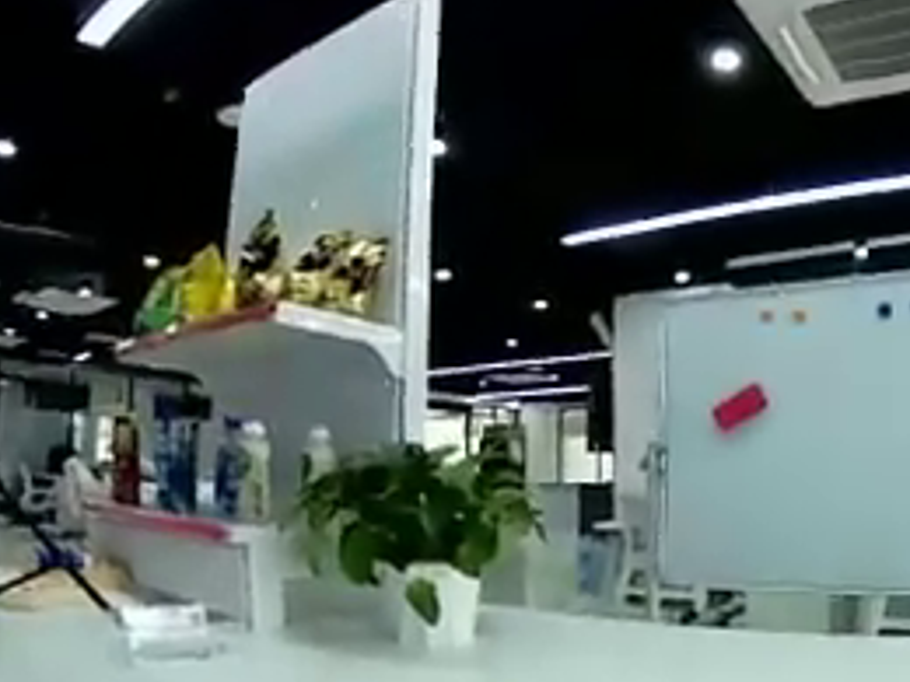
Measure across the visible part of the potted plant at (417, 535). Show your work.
Real size ≈ 28.4 cm
Opposite edges: (367, 582), (506, 453)
Size in the image = √((506 − 367)² + (582 − 453)²) = 190 px
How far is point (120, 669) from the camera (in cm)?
77.3
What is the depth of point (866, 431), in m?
1.24
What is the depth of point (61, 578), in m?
1.15
